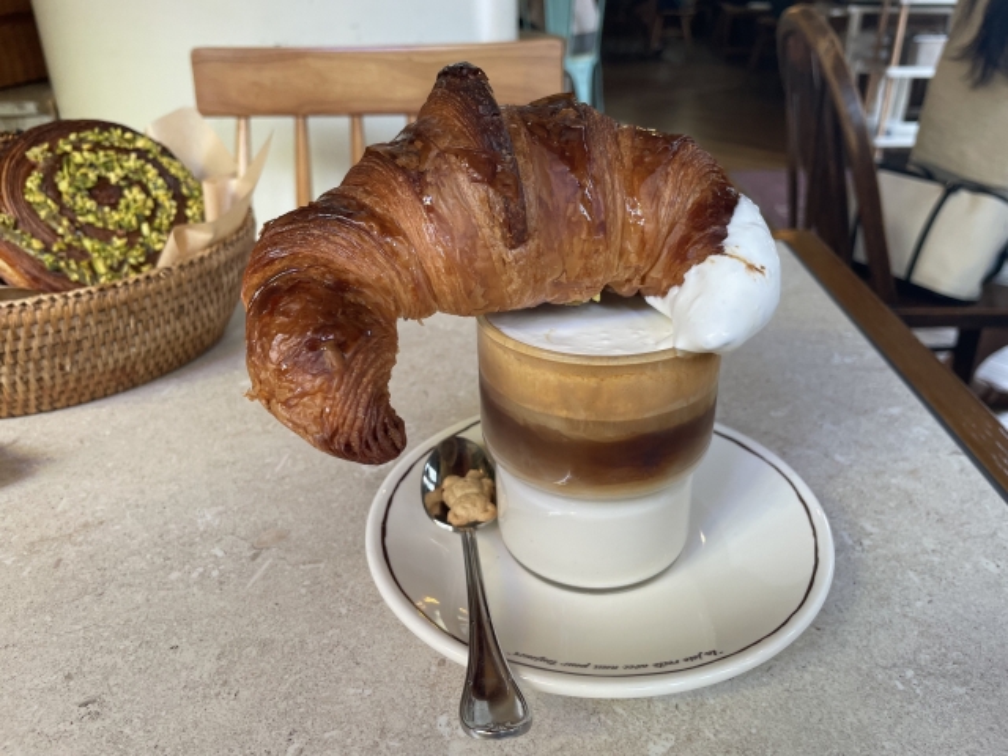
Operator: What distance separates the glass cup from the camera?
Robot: About 37.0 centimeters
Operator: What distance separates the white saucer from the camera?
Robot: About 38.5 centimeters
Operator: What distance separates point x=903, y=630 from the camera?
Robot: About 39.0 centimeters
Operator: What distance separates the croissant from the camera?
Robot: About 35.8 centimeters
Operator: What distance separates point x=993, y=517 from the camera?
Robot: About 44.4 centimeters
